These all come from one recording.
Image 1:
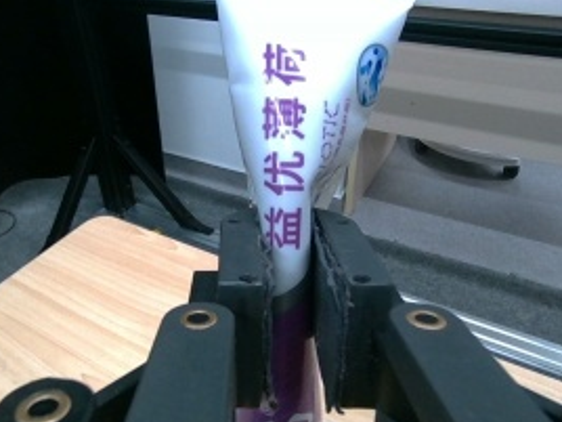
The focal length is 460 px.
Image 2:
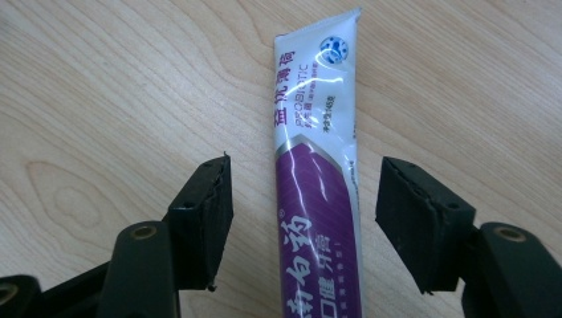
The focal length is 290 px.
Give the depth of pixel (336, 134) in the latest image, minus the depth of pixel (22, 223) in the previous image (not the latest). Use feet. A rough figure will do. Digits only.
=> -5
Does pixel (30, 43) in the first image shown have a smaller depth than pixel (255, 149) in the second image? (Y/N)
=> N
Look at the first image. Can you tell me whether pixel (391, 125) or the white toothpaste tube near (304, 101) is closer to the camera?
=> white toothpaste tube near (304, 101)
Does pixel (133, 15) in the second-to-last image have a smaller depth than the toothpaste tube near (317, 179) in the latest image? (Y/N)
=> N
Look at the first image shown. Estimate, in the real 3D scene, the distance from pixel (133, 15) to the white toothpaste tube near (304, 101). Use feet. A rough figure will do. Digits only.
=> 5
